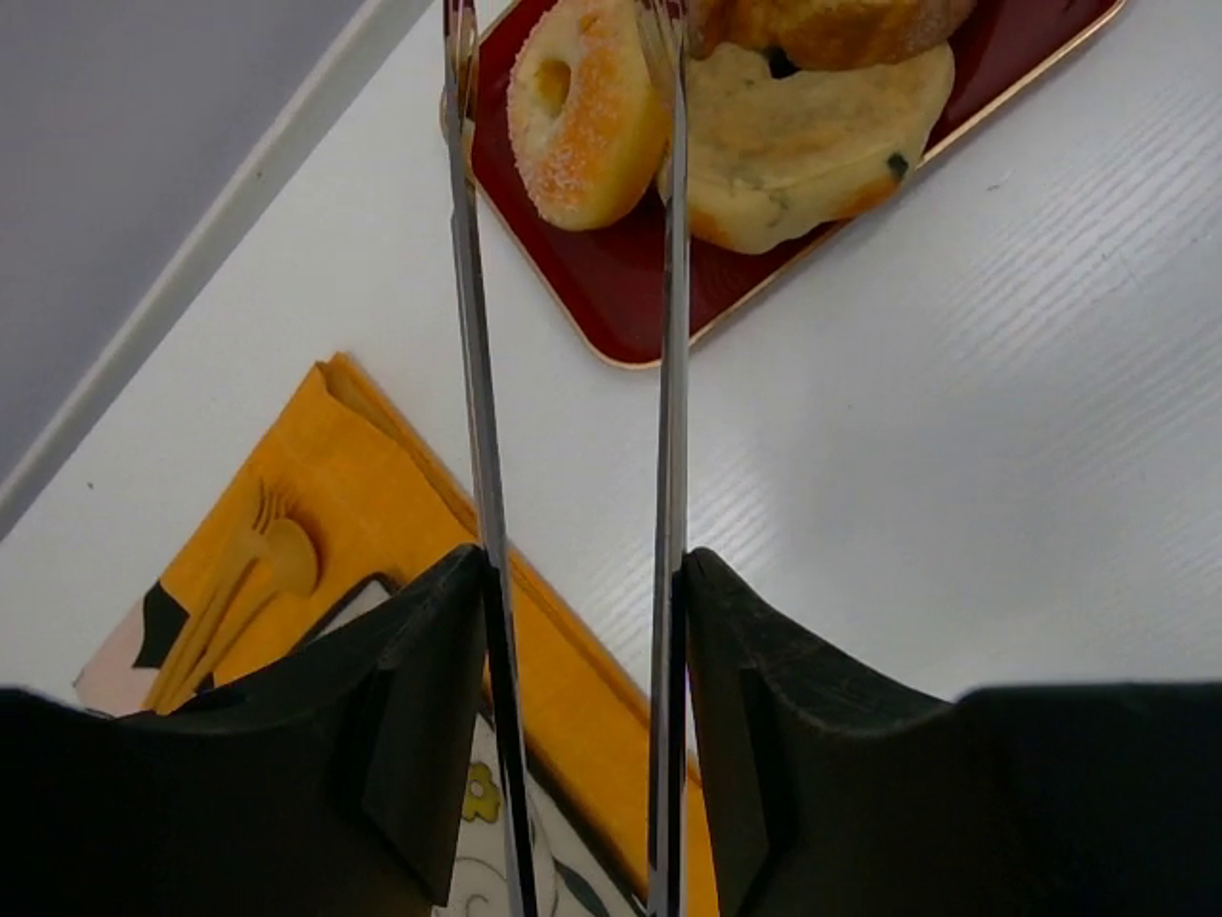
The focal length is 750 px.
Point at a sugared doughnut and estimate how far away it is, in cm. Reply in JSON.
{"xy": [579, 106], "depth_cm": 24.9}
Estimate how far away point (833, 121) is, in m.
0.243
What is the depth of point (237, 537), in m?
0.399
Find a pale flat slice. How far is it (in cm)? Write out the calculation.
Location: (812, 125)
Edges: (690, 149), (923, 149)
Size in pixels = 923 - 690 = 233 px
True size ≈ 7.6 cm
Depth = focal length · true size / size in pixels = 750 · 7.6 / 233 = 24.5 cm
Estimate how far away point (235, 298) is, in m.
0.402
